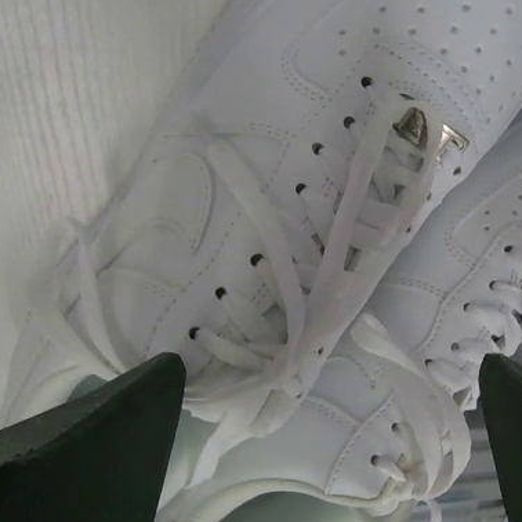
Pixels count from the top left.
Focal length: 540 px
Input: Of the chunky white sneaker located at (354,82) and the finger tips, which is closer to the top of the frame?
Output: The chunky white sneaker located at (354,82).
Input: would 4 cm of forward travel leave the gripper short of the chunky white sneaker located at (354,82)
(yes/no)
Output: Yes.
